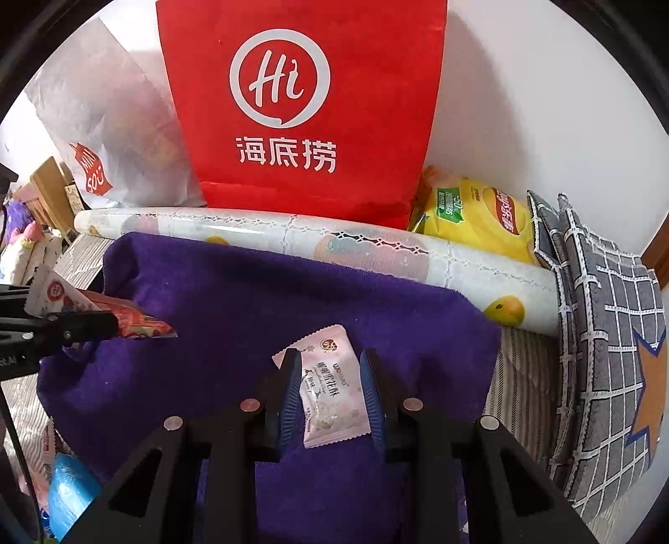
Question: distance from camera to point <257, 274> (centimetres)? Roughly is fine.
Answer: 20

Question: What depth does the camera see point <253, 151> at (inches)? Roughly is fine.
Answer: 8

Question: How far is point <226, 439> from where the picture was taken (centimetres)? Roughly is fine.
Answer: 6

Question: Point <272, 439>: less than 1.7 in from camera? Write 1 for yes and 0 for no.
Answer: 0

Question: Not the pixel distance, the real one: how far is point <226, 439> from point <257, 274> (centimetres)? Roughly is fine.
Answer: 15

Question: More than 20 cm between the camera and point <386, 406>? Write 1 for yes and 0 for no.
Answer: 0

